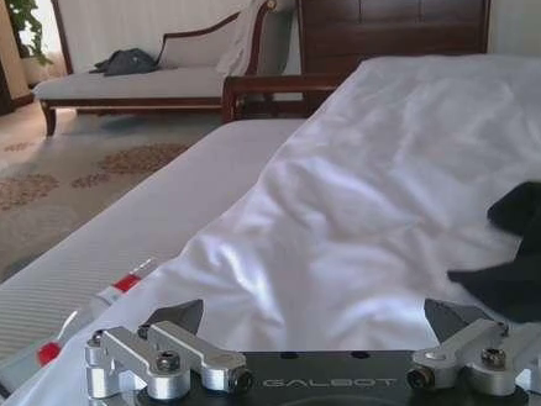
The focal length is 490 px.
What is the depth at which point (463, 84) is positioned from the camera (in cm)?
108.9

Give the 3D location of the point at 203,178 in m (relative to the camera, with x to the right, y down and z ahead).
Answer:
(-0.168, -0.062, 1.224)

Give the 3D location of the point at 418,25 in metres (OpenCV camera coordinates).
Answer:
(0.891, -1.075, 2.888)

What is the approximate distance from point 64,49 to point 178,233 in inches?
149.62

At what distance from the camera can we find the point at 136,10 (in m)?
3.833

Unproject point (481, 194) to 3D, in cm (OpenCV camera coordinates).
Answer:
(24.3, -1.0, 55.2)

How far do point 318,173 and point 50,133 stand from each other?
11.357ft

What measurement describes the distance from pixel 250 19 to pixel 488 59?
1.892m

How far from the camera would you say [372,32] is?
2.977 metres

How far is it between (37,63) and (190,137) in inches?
114.02

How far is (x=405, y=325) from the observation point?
353 millimetres

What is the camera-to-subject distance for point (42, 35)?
5.127 m

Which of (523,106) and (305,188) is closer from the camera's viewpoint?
(305,188)

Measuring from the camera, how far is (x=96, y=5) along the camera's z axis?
3.898m

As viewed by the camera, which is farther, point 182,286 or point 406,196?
point 406,196

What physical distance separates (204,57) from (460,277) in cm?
361.9

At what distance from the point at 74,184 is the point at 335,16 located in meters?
1.833

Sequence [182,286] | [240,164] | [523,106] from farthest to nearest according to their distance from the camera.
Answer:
[240,164]
[523,106]
[182,286]

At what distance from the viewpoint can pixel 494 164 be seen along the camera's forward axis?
632 mm

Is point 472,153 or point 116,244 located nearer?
point 472,153

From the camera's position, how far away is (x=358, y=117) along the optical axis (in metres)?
0.955

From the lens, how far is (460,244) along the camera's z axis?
1.482 feet

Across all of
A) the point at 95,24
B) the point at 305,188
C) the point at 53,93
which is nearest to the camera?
the point at 305,188
